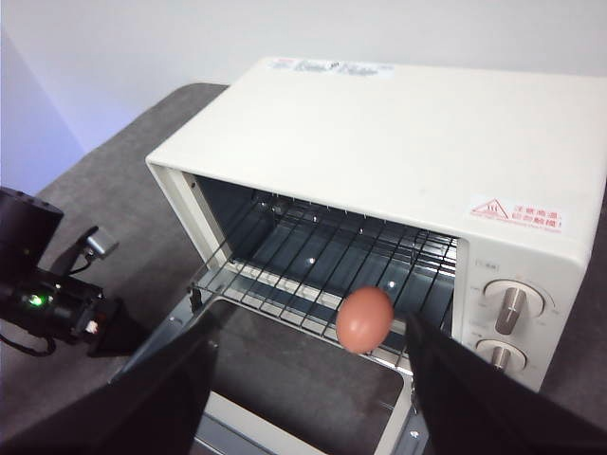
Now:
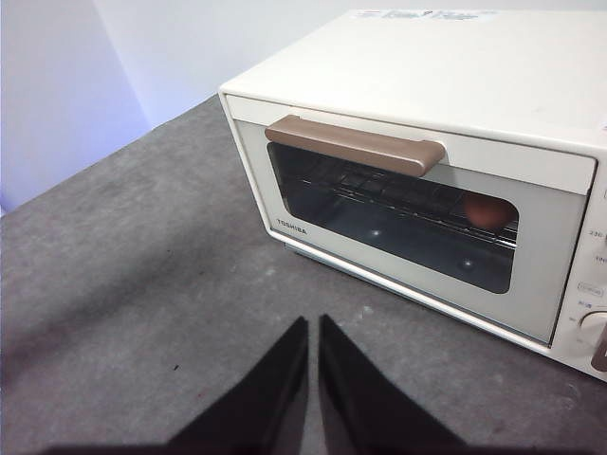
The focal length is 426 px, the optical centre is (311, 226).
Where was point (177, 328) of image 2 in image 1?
hidden
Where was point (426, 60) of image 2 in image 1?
[334, 126]
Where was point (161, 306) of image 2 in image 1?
[117, 356]
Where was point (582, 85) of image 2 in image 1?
[459, 161]
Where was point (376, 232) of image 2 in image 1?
[311, 260]
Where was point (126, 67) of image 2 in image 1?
[41, 81]
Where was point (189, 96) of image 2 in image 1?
[113, 108]
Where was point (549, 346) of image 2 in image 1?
hidden
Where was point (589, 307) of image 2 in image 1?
[480, 336]
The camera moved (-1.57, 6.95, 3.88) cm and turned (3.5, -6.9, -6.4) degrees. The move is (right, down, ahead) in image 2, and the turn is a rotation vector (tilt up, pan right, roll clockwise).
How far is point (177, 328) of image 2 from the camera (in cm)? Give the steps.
Same point in image 1: hidden, so can't triangulate
Depth by eye ~ 43.9 cm
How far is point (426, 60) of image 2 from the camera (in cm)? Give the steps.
Same point in image 1: (334, 126)
Lens distortion: small
Corrected for the turn = (334, 126) rotated by (-3.5, 6.9, 6.4) degrees = (395, 158)
Shift in y = 158 - 60 = 98 px
Pixels from centre = 158 - 226 = -68 px
Depth = (focal length * move down - pixels from centre * move ahead) / shift = (426 * 6.95 - (-68) * 3.88) / 98 = (2960.7 - (-263.84)) / 98 = 3224.54 / 98 = 32.9 cm
